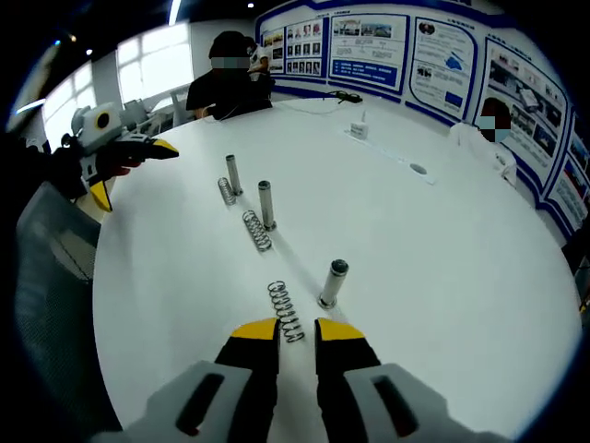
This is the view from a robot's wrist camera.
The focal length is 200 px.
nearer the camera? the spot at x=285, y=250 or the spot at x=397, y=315 The spot at x=397, y=315 is nearer.
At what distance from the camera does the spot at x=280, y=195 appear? Approximately 25.5 cm.
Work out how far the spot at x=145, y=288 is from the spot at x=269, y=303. About 13.7 cm, straight-line.
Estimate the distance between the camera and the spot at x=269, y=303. The spot at x=269, y=303 sits about 15.6 cm away.
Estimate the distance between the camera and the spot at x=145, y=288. That's 15.2 cm.
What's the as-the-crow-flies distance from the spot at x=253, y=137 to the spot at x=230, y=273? 34.3 cm or so.
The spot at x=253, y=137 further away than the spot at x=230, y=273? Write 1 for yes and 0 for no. 1
